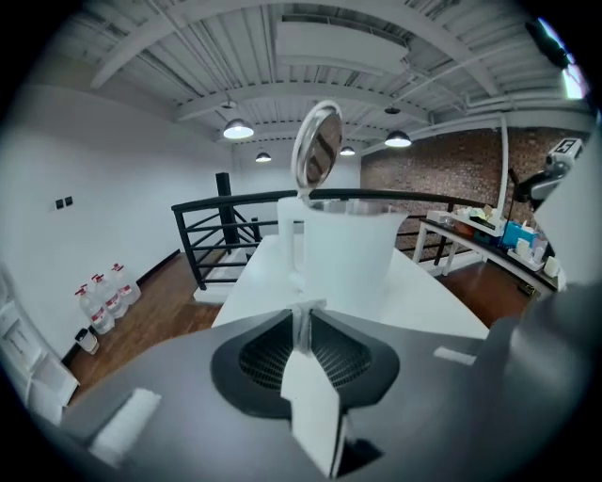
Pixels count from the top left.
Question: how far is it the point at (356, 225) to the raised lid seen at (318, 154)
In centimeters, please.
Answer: 10

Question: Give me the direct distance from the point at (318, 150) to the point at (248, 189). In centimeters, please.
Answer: 689

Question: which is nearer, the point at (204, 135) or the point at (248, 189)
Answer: point at (204, 135)

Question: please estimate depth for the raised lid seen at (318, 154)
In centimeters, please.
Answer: 17

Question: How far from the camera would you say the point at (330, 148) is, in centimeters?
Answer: 18

